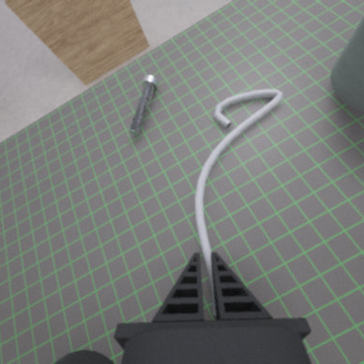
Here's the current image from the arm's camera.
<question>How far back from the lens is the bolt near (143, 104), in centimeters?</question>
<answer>Roughly 18.3 cm.</answer>
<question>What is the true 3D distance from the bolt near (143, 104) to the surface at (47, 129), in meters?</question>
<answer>It comes to 0.128 m.</answer>
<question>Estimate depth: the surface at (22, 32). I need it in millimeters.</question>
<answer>Somewhere near 1891 mm.</answer>
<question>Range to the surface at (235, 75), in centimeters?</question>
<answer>The surface at (235, 75) sits about 17.7 cm away.</answer>
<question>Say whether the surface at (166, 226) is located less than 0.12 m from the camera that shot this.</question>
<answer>Nope.</answer>
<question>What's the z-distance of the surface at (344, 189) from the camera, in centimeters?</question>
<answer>It's about 12.4 cm away.</answer>
